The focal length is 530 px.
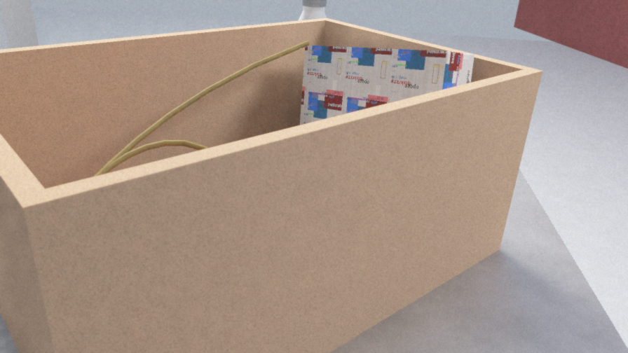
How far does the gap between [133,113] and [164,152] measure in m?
0.052

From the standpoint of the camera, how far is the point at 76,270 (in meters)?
0.217

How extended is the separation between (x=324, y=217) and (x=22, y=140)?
0.269 metres

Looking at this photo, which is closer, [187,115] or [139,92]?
[139,92]

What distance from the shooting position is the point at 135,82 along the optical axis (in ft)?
1.528

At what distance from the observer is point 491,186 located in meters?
0.437

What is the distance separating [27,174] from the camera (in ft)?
0.715

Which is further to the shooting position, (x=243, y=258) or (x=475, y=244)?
(x=475, y=244)

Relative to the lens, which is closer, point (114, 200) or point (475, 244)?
point (114, 200)

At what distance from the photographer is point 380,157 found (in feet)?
1.062

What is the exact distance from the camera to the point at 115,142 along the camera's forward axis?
474 millimetres

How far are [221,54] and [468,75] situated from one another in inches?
9.16

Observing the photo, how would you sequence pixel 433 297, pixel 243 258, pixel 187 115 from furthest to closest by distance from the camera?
pixel 187 115 → pixel 433 297 → pixel 243 258

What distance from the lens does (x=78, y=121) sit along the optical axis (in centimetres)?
44.6

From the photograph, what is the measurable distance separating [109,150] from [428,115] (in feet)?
0.950

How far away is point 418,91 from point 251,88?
192 mm

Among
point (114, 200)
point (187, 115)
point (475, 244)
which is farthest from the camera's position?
point (187, 115)

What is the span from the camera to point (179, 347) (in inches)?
10.68

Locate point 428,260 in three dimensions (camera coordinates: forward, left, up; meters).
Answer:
(0.413, -0.089, -0.066)

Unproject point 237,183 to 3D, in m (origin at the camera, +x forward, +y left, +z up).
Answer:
(0.257, 0.037, -0.003)

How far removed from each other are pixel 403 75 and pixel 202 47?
19.0cm

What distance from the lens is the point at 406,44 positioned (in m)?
0.505

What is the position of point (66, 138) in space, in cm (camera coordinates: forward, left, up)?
(44.4, 20.8, 3.2)
